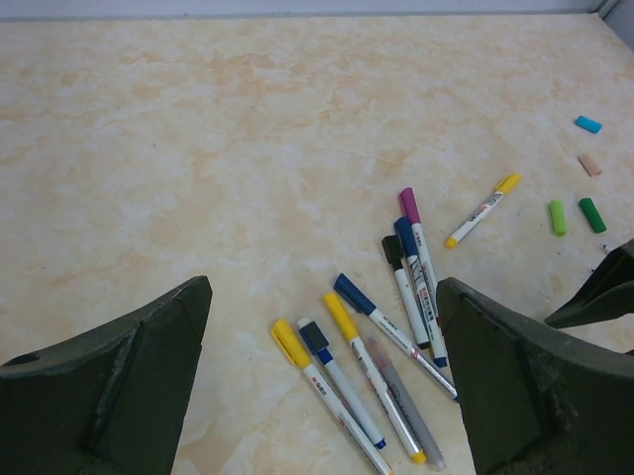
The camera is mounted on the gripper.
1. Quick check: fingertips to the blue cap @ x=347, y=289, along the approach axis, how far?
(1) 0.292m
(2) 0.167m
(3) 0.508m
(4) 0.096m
(4)
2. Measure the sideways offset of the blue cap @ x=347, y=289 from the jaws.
right 0.019m
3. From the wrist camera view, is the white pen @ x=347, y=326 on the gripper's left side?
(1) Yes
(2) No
(2)
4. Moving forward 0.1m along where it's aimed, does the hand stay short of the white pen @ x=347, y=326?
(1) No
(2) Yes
(1)
